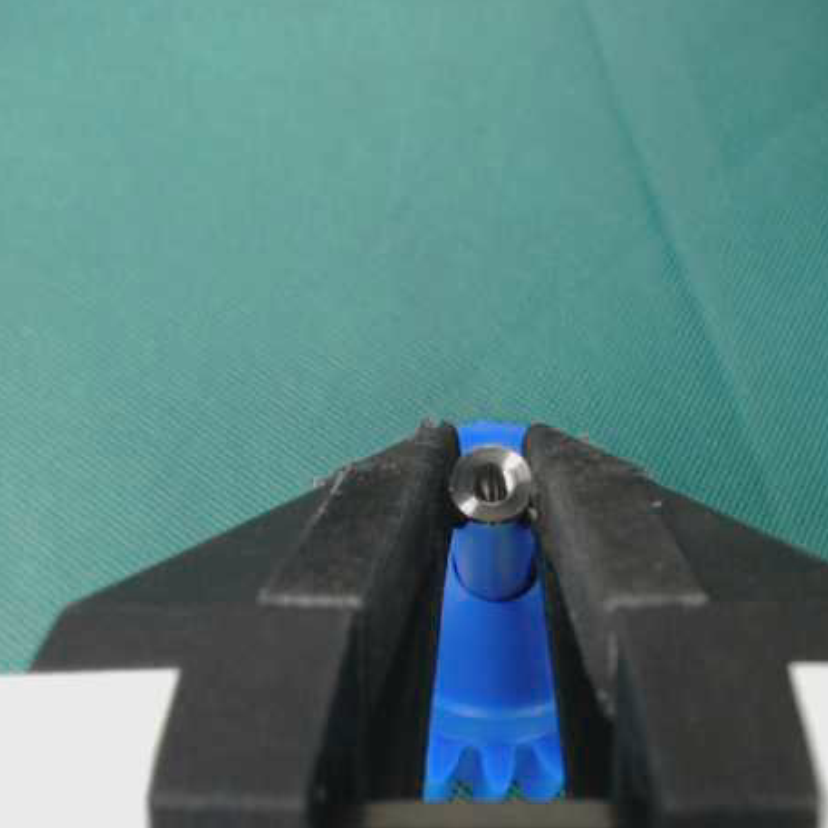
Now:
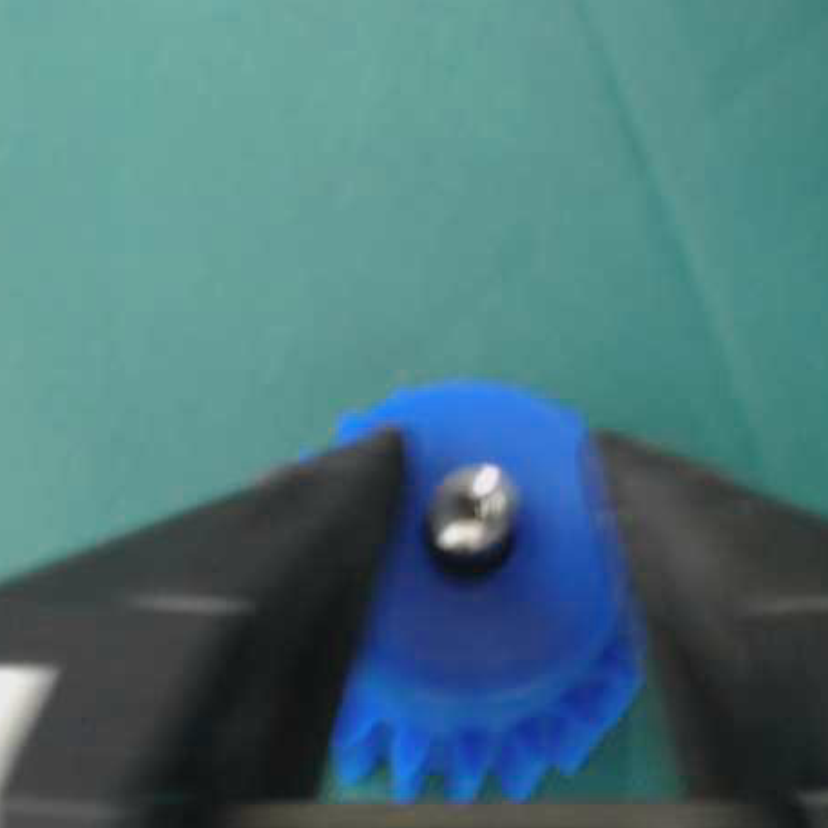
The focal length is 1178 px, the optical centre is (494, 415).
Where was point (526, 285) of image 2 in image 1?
[550, 331]
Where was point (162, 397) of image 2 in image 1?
[214, 431]
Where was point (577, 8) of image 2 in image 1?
[597, 75]
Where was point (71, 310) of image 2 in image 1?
[130, 350]
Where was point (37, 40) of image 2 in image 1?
[98, 102]
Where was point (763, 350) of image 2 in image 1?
[771, 393]
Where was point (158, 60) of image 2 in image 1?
[210, 121]
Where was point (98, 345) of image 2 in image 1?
[155, 382]
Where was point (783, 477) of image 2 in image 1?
[790, 511]
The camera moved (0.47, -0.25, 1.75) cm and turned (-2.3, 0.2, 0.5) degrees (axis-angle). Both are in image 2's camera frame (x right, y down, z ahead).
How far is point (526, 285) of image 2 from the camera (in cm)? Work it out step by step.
Same point in image 1: (550, 331)
Lens distortion: small
Without the rotation = (550, 331) rotated by (2.3, -0.2, -0.5) degrees = (545, 283)
Shift in x = 545 − 526 = 19 px
Pixels from centre = 545 − 494 = 51 px
Depth = (focal length × move right − pixels from centre × move ahead) ÷ shift = (1178 × 0.47 − 51 × 1.75) ÷ 19 = (553.66 − 89.25) ÷ 19 = 464.41 ÷ 19 = 24.4 cm
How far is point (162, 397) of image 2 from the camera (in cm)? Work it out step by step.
Same point in image 1: (214, 431)
Lens distortion: small
Without the rotation = (214, 431) rotated by (2.3, -0.2, -0.5) degrees = (210, 386)
Shift in x = 210 − 162 = 48 px
Pixels from centre = 210 − 494 = -284 px
Depth = (focal length × move right − pixels from centre × move ahead) ÷ shift = (1178 × 0.47 − (-284) × 1.75) ÷ 48 = (553.66 − (-497)) ÷ 48 = 1050.66 ÷ 48 = 21.9 cm
